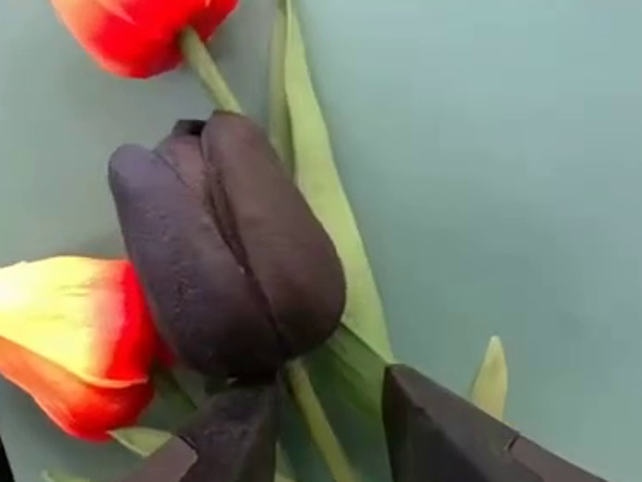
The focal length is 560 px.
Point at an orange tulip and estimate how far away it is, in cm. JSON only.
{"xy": [66, 331], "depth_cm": 9.7}
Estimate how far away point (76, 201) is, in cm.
12.6
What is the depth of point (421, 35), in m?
0.11
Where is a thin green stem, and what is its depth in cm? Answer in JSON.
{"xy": [196, 52], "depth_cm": 10.1}
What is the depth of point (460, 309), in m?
0.12
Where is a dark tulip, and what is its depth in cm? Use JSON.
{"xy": [230, 247], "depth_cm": 8.6}
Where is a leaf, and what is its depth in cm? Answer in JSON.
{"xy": [490, 383], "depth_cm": 11.7}
